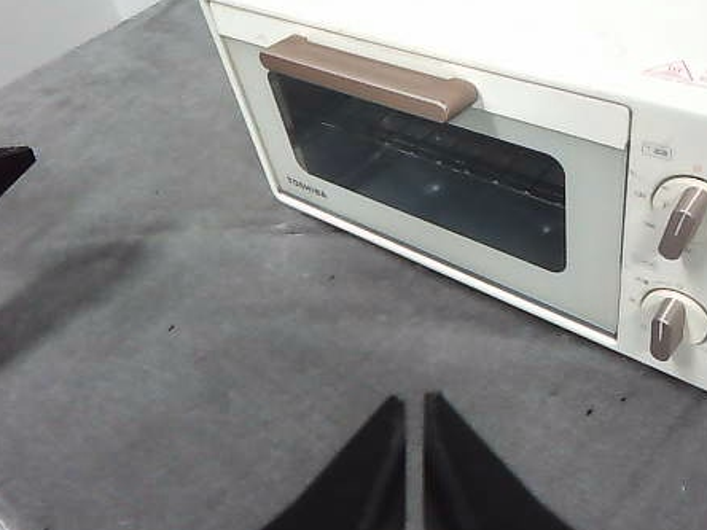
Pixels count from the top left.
Okay, the spot at (50, 212) versus the spot at (679, 156): which one's closer to the camera?

The spot at (679, 156).

Okay, the spot at (308, 123) versus the spot at (500, 223): which one's closer to the camera?

The spot at (500, 223).

Okay, the spot at (443, 510) versus the spot at (226, 384): which one's closer to the camera?

The spot at (443, 510).

Please determine how far apart the spot at (226, 384) and the spot at (679, 156) are.

~0.325 m.

Give me the depth of the spot at (179, 440).

~0.474 m.

Straight-line distance, the spot at (443, 510) to the spot at (500, 223)?

~0.349 m.

